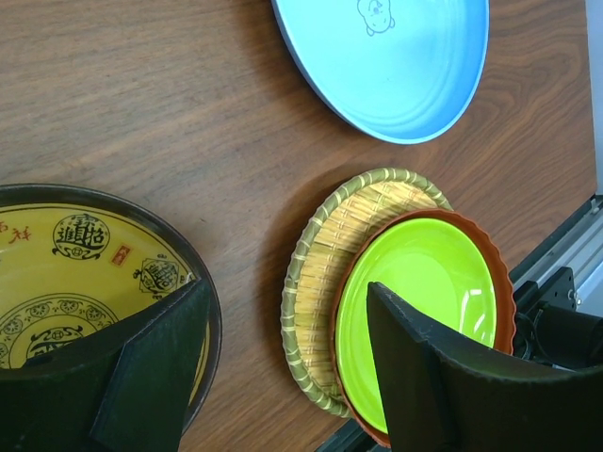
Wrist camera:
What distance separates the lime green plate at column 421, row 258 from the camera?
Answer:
10.6 inches
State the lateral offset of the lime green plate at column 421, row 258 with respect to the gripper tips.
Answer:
right: 3.6 inches
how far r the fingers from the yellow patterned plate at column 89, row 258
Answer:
3.8 inches
